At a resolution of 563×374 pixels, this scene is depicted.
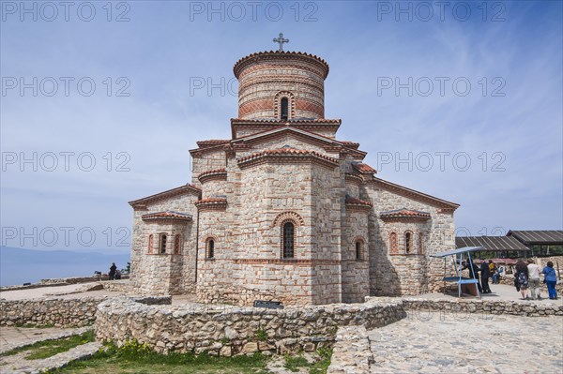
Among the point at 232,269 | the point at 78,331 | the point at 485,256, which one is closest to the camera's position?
the point at 78,331

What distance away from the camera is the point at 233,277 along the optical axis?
1219cm

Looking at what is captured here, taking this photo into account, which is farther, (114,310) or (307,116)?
(307,116)

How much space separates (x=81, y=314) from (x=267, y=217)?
21.9ft

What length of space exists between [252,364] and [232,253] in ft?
21.4

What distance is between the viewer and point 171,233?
14.9m

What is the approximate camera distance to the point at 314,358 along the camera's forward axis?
646 centimetres

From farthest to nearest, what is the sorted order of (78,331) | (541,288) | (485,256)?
1. (485,256)
2. (541,288)
3. (78,331)

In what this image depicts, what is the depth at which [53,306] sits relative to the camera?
38.2 feet

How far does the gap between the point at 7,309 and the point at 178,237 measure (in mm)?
5934

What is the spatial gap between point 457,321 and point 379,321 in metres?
2.35

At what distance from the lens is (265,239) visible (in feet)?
35.1

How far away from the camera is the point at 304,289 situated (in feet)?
34.0

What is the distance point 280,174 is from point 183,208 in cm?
656

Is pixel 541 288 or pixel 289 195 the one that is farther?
pixel 541 288

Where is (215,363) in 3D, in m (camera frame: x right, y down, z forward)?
(-1.16, 3.10, 6.43)

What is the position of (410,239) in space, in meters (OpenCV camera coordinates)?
(5.30, 2.16, 15.05)

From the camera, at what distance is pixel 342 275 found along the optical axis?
12.1m

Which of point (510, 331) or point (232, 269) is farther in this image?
point (232, 269)

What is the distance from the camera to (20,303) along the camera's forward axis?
11805 millimetres

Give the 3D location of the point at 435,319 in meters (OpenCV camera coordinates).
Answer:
(3.90, 3.35, 9.27)

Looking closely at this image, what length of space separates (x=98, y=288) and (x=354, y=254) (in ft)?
42.2

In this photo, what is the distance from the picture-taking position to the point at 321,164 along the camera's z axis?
11430 mm
